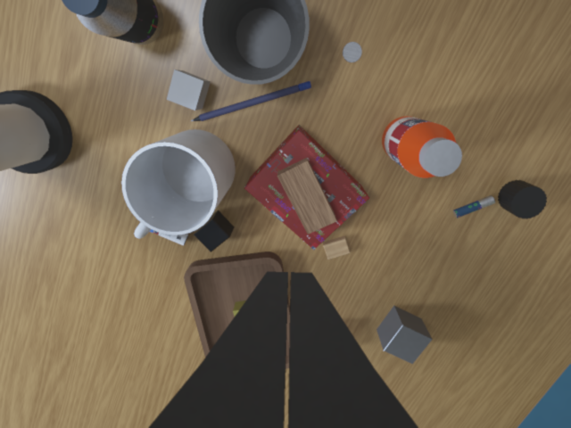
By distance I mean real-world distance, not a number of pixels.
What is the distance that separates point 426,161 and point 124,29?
0.907 ft

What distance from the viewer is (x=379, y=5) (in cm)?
36.4

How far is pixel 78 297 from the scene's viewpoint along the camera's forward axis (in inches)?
19.17

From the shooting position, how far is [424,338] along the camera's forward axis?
17.34 inches

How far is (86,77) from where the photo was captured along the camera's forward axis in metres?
0.395

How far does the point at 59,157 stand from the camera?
40.7 cm

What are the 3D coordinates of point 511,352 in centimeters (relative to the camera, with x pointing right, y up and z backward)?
(30.4, -18.7, -49.4)

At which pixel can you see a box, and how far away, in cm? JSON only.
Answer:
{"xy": [326, 176], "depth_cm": 36.8}

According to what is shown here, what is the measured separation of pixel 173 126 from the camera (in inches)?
16.10

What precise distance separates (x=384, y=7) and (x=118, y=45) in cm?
27.5

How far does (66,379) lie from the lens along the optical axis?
1.752 ft

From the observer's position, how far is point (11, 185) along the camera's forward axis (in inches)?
17.25

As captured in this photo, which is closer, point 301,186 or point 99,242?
point 301,186

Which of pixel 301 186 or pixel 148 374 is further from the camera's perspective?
pixel 148 374

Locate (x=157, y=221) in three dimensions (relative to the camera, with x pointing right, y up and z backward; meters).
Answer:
(-0.124, -0.007, -0.354)

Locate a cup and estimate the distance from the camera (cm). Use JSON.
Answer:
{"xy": [254, 37], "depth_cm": 37.3}

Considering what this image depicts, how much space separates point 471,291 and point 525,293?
68 mm

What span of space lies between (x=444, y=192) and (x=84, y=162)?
1.374ft

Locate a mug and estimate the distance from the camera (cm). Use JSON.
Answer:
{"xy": [177, 182], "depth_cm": 42.6}

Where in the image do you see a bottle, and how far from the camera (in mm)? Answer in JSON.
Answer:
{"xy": [421, 146], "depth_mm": 310}

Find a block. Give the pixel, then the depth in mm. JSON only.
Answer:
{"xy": [307, 195], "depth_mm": 356}

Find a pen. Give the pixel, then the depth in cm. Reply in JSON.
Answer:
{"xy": [253, 102], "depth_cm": 39.0}

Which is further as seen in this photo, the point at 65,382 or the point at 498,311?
the point at 65,382
